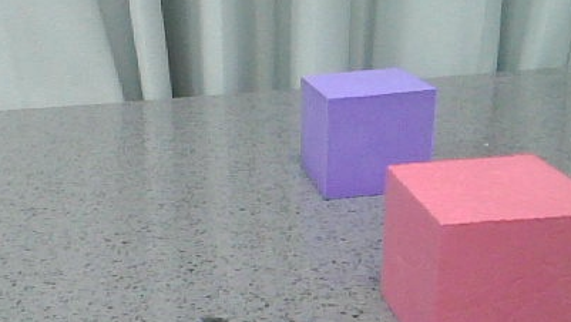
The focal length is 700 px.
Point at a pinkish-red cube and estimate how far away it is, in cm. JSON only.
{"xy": [494, 262], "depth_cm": 23.4}
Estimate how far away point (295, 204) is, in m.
0.399
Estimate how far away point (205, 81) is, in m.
0.657
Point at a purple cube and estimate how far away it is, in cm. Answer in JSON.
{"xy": [366, 131], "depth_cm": 38.7}
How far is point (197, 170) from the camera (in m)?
0.463
